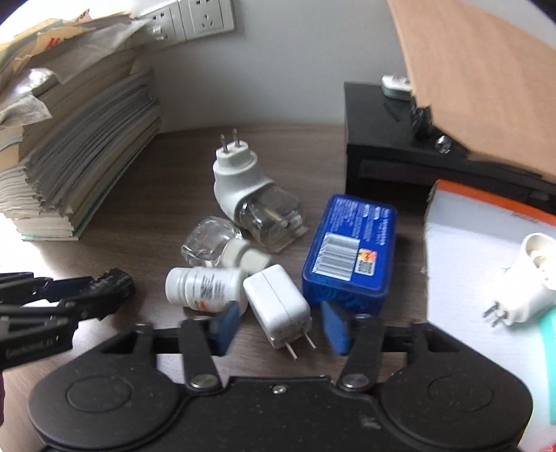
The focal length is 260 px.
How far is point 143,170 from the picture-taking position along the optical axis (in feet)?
1.156

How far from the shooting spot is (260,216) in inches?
8.36

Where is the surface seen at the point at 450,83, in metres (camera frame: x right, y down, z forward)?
(0.159, -0.148, 0.166)

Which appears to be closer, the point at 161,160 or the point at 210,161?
the point at 210,161

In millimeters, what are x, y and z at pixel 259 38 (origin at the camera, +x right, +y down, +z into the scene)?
(-29, -307, 298)

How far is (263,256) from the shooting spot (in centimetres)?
19.1

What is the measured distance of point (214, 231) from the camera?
20.5cm

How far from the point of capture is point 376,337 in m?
0.077

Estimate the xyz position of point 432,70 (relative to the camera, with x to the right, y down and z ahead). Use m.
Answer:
(0.144, -0.162, 0.171)

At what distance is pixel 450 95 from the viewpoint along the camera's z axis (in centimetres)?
16.5

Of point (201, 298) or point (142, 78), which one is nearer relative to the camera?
point (201, 298)

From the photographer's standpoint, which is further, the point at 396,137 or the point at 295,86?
the point at 295,86

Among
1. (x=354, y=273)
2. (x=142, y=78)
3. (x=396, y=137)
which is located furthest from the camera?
(x=142, y=78)

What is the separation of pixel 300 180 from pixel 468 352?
0.252 meters

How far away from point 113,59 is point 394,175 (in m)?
0.433

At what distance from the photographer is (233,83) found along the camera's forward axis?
0.364 m

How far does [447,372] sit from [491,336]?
0.155 meters

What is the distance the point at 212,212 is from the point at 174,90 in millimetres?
297

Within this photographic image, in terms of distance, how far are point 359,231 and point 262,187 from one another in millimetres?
91

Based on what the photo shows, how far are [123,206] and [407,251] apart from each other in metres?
0.336

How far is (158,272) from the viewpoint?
0.726 ft

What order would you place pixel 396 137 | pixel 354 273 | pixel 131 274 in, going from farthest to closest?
pixel 131 274
pixel 396 137
pixel 354 273

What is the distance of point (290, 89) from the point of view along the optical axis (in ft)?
1.169
